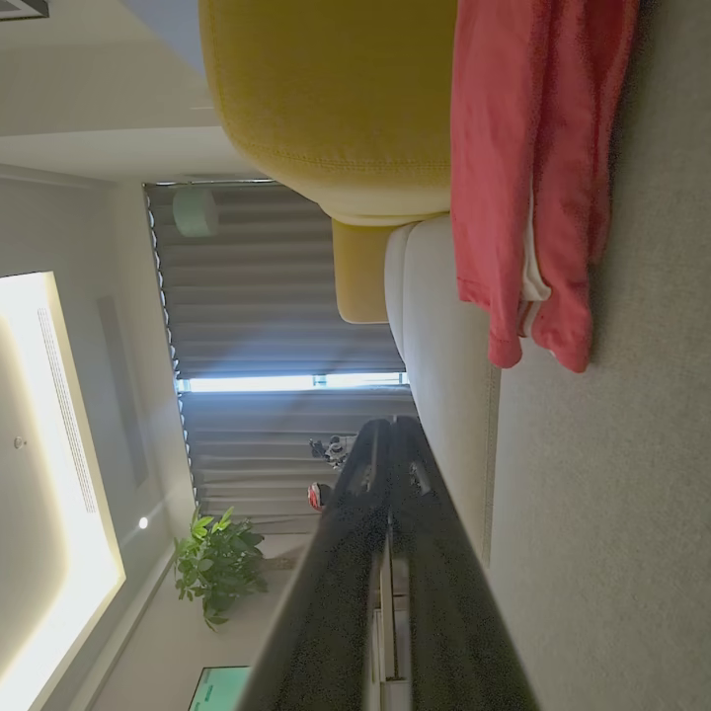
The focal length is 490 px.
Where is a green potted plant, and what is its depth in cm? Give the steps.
Location: (220, 566)
Edges: (179, 596), (254, 532)
Apparent span = √((254 - 179)² + (596 - 532)²) = 99 px
Actual span ≈ 71.9 cm
Depth = focal length × actual span / apparent span = 490 × 71.9 / 99 = 355.9 cm
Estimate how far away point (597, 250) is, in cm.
22.8
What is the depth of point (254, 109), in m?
0.51
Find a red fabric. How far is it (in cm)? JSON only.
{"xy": [540, 47], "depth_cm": 19.2}
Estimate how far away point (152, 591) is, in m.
3.71
